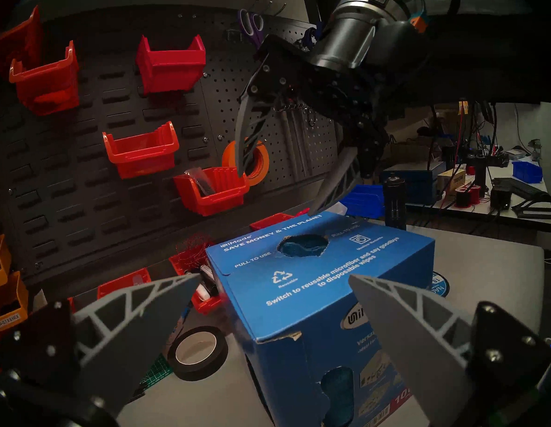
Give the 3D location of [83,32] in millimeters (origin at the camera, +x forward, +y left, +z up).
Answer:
(334, 388, 369)

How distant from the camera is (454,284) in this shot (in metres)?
0.440

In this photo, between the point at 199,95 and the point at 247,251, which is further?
the point at 199,95

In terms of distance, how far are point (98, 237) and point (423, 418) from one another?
2.035ft

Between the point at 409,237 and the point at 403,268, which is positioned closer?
the point at 403,268

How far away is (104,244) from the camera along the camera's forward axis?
0.423 m

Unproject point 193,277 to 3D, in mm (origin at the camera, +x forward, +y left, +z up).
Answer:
(99, 37, -29)

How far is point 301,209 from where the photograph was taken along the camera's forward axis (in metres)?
0.706

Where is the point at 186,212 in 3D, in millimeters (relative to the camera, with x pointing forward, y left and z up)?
(520, 207, 2)

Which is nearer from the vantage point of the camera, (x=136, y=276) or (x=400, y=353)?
(x=400, y=353)

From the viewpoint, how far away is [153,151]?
0.327 m

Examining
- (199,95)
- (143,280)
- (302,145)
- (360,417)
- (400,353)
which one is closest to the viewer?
(400,353)

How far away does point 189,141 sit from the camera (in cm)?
50.6

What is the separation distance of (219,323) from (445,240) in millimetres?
660

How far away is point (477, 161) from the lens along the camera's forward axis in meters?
0.804

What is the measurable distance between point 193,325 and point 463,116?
154.8cm

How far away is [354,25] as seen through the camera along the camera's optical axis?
0.173m

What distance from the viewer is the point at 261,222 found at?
1.974 ft

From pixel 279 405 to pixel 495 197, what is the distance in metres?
0.974

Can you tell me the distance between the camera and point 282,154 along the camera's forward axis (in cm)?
66.5

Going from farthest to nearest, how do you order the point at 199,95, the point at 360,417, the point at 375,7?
the point at 199,95, the point at 360,417, the point at 375,7

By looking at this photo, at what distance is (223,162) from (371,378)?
47.9 centimetres

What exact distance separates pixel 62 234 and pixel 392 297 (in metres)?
0.544
